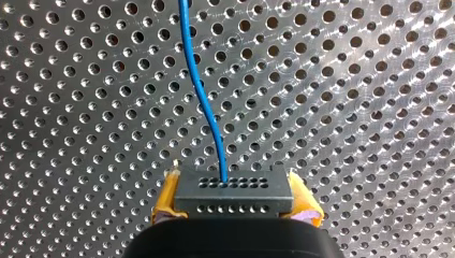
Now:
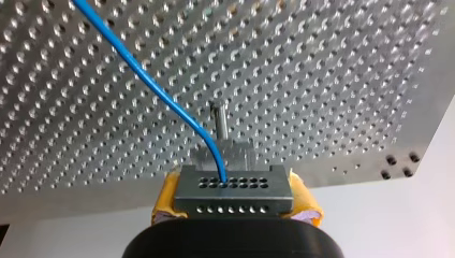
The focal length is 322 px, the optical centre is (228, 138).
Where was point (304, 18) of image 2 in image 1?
out of view
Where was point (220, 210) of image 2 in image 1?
moved
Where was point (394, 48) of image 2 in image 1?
out of view
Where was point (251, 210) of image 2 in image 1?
moved
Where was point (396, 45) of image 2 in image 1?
out of view
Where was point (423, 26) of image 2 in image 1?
out of view
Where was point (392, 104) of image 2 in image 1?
out of view
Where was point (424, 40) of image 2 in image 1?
out of view
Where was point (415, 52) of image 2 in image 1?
out of view
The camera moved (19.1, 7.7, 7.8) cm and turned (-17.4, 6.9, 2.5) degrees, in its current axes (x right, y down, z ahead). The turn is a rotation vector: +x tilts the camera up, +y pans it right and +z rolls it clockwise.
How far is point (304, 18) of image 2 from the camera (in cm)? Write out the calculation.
In image 1: out of view, so can't triangulate
Estimated depth ≈ 27.5 cm
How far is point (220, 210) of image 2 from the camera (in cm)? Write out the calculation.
In image 1: it moved, so can't triangulate
Estimated depth ≈ 11.1 cm
